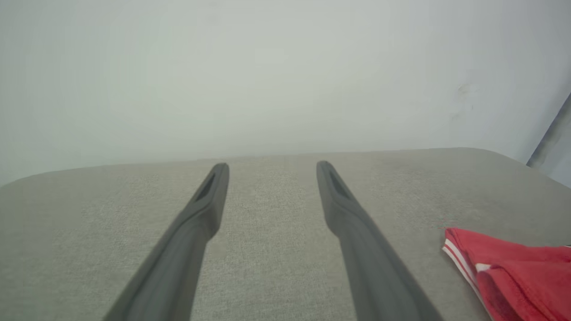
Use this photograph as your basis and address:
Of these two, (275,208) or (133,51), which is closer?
(275,208)

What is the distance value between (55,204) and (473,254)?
0.547 m

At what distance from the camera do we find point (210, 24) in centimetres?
45.9

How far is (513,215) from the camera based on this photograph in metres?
0.319

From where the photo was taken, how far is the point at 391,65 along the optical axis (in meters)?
0.584

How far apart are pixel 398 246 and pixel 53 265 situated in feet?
1.248

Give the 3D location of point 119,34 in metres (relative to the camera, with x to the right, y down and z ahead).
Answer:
(-0.349, -0.265, 0.438)

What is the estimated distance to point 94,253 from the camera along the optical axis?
235 mm

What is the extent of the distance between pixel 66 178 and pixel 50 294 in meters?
0.252

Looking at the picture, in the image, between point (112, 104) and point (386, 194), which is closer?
point (386, 194)

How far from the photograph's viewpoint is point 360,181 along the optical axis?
37.5 centimetres

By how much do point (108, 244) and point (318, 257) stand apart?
237 mm

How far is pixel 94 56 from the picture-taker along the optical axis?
1.471 feet

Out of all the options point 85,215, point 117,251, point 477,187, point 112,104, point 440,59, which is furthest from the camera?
point 440,59

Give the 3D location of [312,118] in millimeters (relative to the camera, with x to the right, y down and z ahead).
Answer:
(76, -119, 617)

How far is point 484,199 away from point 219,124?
1.851ft

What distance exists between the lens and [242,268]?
0.758 feet

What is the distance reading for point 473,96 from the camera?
0.685 meters

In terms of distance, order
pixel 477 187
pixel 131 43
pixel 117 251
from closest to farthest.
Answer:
pixel 117 251 → pixel 477 187 → pixel 131 43

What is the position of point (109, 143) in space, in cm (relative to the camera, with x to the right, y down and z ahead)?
(-45.0, -4.3, 54.8)

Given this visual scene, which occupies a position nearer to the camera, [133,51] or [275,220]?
[275,220]

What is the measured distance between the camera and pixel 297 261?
0.240 meters

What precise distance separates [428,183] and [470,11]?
1.727ft
